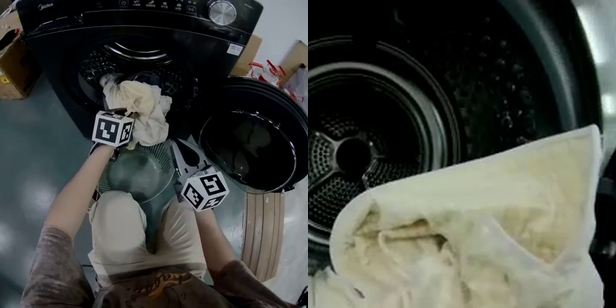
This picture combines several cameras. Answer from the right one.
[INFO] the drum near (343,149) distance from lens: 509 millimetres
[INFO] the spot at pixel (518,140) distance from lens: 444 millimetres
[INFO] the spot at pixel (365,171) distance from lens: 538 millimetres
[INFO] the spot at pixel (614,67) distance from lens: 241 millimetres
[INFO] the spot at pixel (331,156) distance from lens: 494 millimetres
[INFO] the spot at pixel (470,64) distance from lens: 471 millimetres
